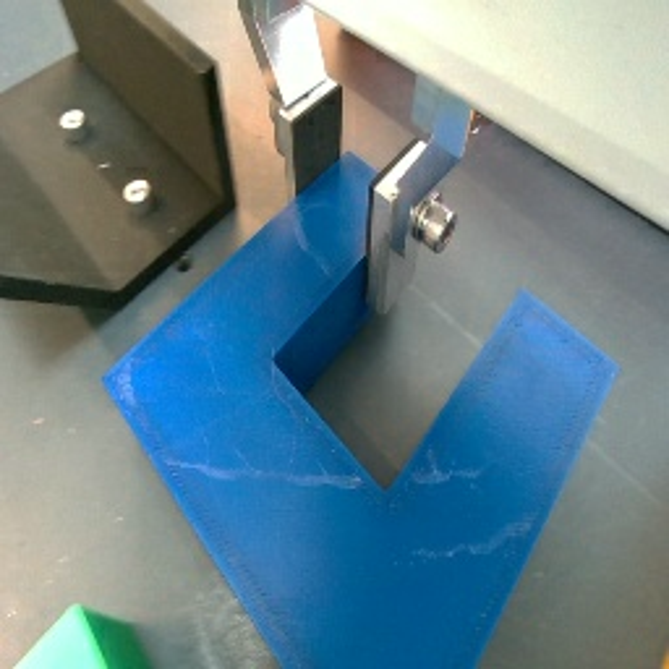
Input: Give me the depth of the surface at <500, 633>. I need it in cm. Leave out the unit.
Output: 11.2
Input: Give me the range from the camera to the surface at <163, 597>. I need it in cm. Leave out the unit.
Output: 11.4
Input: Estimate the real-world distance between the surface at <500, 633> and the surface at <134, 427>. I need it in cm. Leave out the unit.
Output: 10.7
